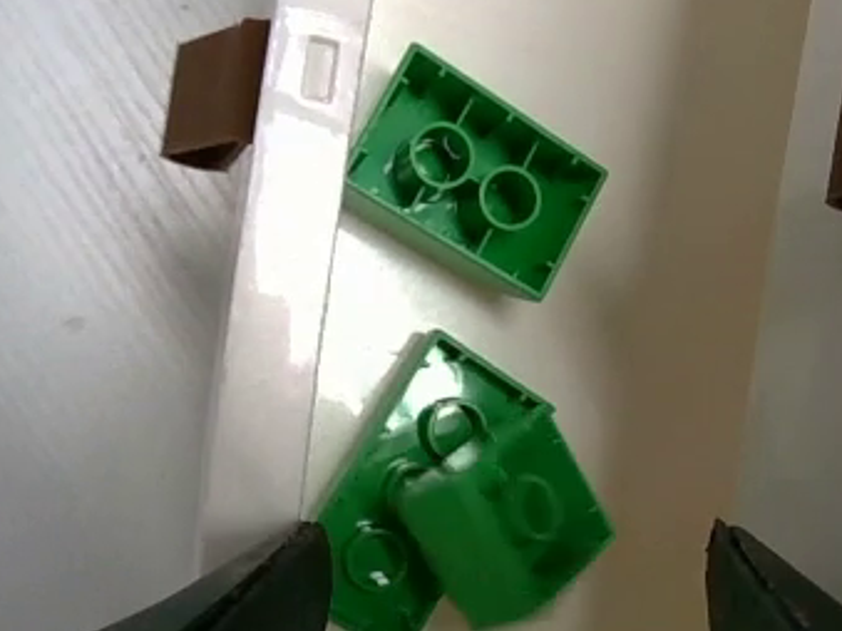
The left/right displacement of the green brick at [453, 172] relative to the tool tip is 0.015 meters left.
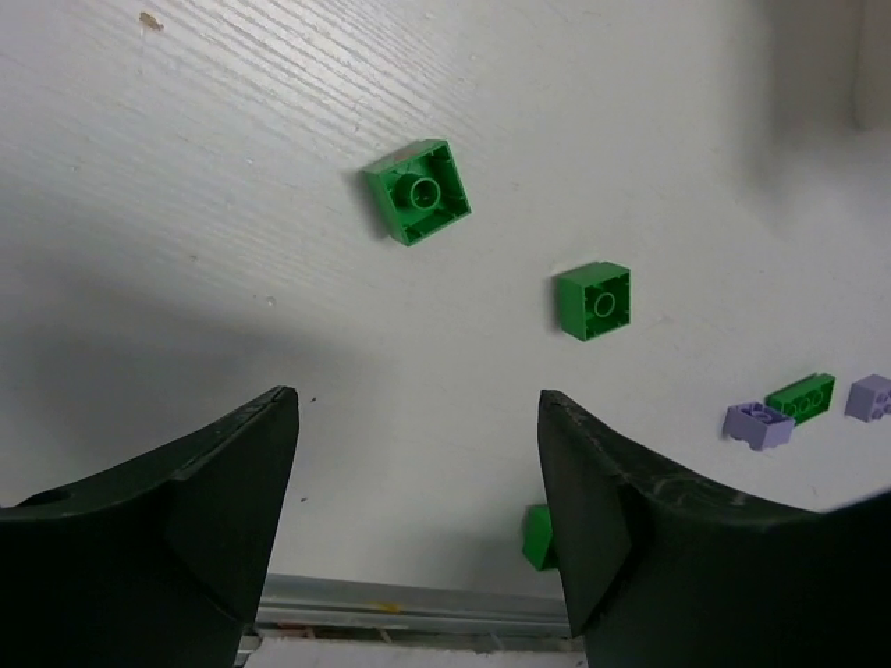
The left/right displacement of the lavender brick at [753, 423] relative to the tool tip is 0.232 meters right.
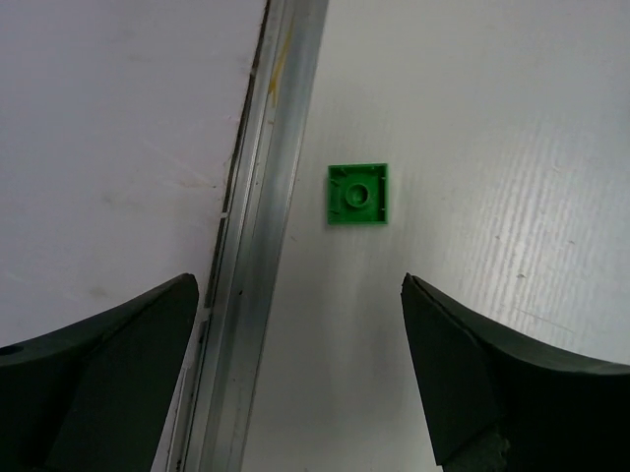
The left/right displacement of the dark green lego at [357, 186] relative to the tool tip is 0.028 meters right.
